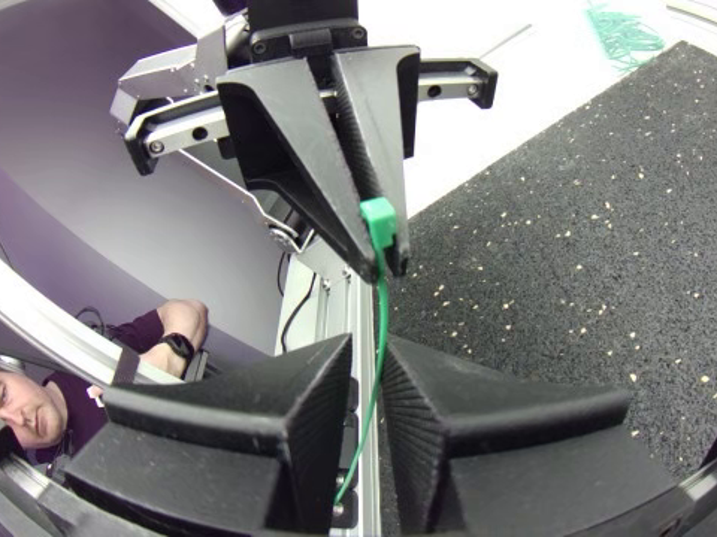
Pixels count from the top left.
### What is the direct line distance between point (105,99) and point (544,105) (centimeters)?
217 centimeters

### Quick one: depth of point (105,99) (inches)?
55 inches

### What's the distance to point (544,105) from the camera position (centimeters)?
40 centimeters

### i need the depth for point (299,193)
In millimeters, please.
114 millimeters

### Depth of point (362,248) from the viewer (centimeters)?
8 centimeters

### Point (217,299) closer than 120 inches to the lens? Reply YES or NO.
YES

